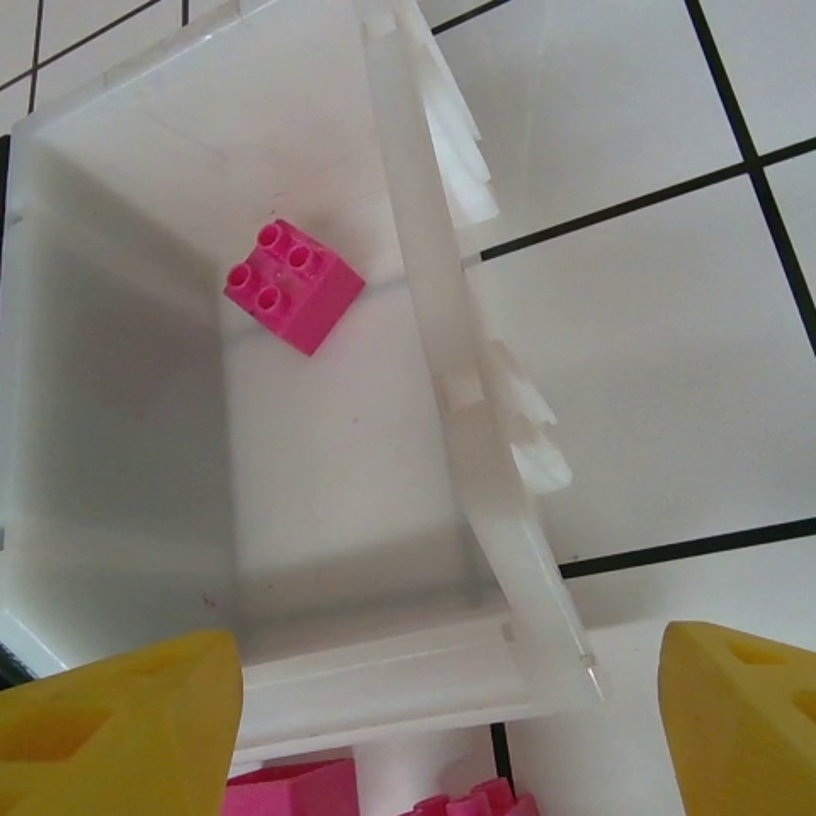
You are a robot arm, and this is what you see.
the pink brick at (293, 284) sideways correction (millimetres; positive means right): -46
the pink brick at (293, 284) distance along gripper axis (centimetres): 14
